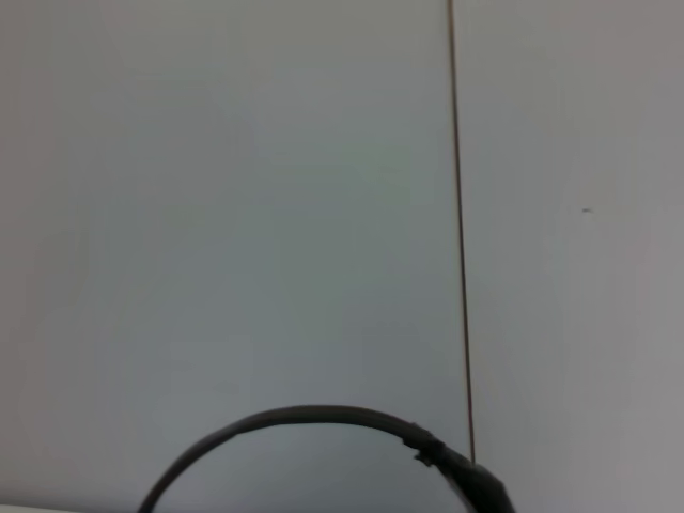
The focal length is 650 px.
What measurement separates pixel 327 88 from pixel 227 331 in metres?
0.181

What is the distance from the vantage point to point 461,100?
1.311 feet

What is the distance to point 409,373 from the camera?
42.0cm

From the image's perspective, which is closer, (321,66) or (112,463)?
(321,66)

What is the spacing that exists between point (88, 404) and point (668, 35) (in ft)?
1.513

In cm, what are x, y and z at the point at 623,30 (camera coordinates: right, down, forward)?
(15.6, -13.0, 37.2)

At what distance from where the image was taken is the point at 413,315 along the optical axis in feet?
1.369

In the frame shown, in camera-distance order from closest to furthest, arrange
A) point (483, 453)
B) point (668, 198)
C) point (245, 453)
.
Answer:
point (668, 198)
point (483, 453)
point (245, 453)

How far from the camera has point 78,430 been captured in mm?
497

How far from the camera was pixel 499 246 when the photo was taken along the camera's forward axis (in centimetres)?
40.0

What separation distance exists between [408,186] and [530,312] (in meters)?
0.109

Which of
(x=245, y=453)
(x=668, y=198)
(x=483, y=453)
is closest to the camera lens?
(x=668, y=198)

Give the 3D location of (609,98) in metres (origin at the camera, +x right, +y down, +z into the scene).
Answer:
(0.150, -0.092, 0.377)

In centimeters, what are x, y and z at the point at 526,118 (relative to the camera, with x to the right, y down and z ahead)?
(10.6, -8.4, 39.0)

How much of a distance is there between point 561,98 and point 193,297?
27.6 centimetres

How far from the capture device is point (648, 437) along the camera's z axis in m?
0.384

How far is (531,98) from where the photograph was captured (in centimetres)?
38.8

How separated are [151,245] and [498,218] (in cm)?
24.4

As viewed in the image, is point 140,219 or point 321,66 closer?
point 321,66

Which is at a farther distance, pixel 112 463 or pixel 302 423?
pixel 112 463

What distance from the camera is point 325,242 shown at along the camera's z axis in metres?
0.430

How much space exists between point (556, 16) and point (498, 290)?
16.5 centimetres

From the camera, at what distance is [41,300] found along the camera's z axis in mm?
498
